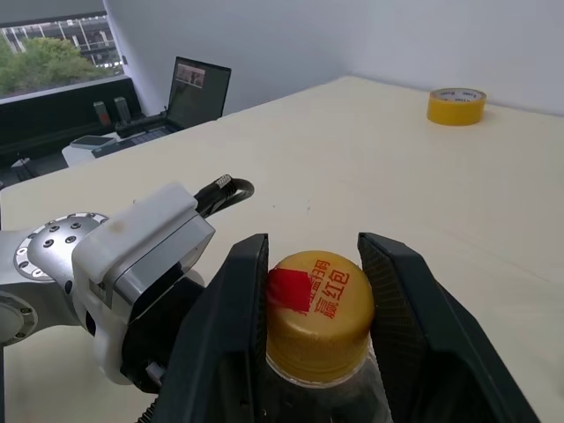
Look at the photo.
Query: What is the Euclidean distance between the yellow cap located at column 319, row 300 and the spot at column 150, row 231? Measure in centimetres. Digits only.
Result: 7.0
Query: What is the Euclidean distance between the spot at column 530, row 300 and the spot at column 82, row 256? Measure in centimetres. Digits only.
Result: 31.8
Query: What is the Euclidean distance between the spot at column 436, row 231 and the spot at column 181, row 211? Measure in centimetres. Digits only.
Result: 30.1
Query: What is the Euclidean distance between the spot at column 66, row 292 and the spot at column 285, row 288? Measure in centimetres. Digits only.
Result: 14.9
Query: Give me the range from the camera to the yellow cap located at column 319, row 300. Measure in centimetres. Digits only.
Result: 8.3
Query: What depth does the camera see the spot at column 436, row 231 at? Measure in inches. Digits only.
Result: 14.0
